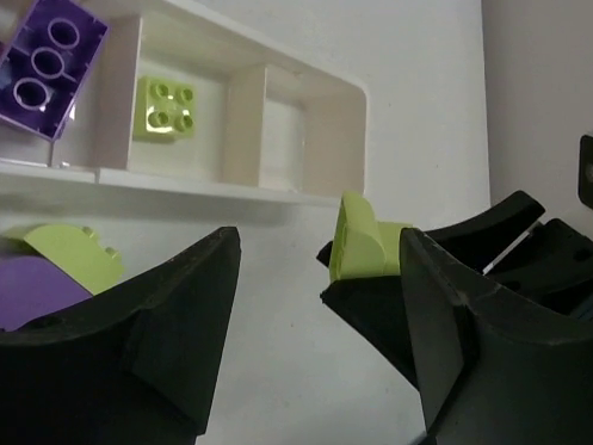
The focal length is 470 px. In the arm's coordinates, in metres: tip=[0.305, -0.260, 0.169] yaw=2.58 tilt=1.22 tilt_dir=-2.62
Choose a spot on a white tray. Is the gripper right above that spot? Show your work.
White tray: pixel (282, 124)
Where the gripper would land: (92, 233)
Error right in the image ~ 0.138 m
Error up in the image ~ 0.083 m
Image right, in the arm's axes = (cos(yaw), sin(yaw)) = (cos(2.58), sin(2.58)) = (-0.846, 0.533)
Image up, in the arm's axes = (-sin(yaw), cos(yaw)) = (-0.533, -0.846)
Move = error right * image right + error up * image up = 0.138 * (-0.846, 0.533) + 0.083 * (-0.533, -0.846) = (-0.161, 0.003) m
New position = tip + move = (0.305, -0.260) + (-0.161, 0.003) = (0.144, -0.257) m
Distance to move = sqrt((-0.161)**2 + 0.003**2) = 0.161 m
Lined up (within 0.02 m)? 0.161 >= 0.02, so no
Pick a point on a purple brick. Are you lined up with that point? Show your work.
Purple brick: pixel (32, 86)
Where the gripper would land: (92, 233)
Error right in the image ~ -0.046 m
Error up in the image ~ 0.063 m
Image right, in the arm's axes = (cos(yaw), sin(yaw)) = (cos(2.58), sin(2.58)) = (-0.846, 0.533)
Image up, in the arm's axes = (-sin(yaw), cos(yaw)) = (-0.533, -0.846)
Move = error right * image right + error up * image up = -0.046 * (-0.846, 0.533) + 0.063 * (-0.533, -0.846) = (0.005, -0.078) m
New position = tip + move = (0.305, -0.260) + (0.005, -0.078) = (0.310, -0.338) m
Distance to move = sqrt(0.005**2 + (-0.078)**2) = 0.078 m
Lined up (within 0.02 m)? 0.078 >= 0.02, so no
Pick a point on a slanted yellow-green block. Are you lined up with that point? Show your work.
Slanted yellow-green block: pixel (72, 247)
Where the gripper would land: (92, 233)
Error right in the image ~ -0.022 m
Error up in the image ~ -0.007 m
Image right, in the arm's axes = (cos(yaw), sin(yaw)) = (cos(2.58), sin(2.58)) = (-0.846, 0.533)
Image up, in the arm's axes = (-sin(yaw), cos(yaw)) = (-0.533, -0.846)
Move = error right * image right + error up * image up = -0.022 * (-0.846, 0.533) + (-0.007) * (-0.533, -0.846) = (0.022, -0.006) m
New position = tip + move = (0.305, -0.260) + (0.022, -0.006) = (0.327, -0.266) m
Distance to move = sqrt(0.022**2 + (-0.006)**2) = 0.023 m
Lined up (within 0.02 m)? 0.023 >= 0.02, so no
